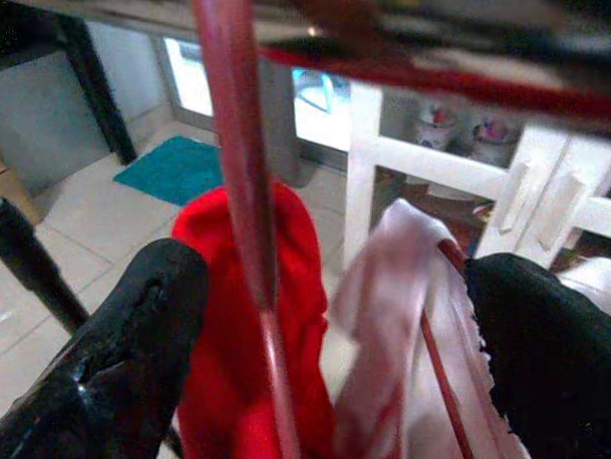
Q: Roughly how far is the spot at pixel (415,119) from the spot at pixel (418,170) in the actual scene?
A: Approximately 0.148m
Q: What's the z-distance of the spot at pixel (176,338) from the camera?
A: Approximately 0.076m
Q: how far apart the spot at pixel (472,277) and the spot at pixel (89,395)
A: Approximately 0.084m
Q: From this vantage point, how far off is the spot at pixel (418,170)?
A: Approximately 0.731m
Q: what is distance of the spot at pixel (450,186) to the camera
A: Approximately 0.714m
Q: How far from the camera would you say the spot at pixel (89,395) is?
A: Approximately 0.057m
Q: Is the spot at pixel (472,277) more distant from the camera than 0.23m?
A: No
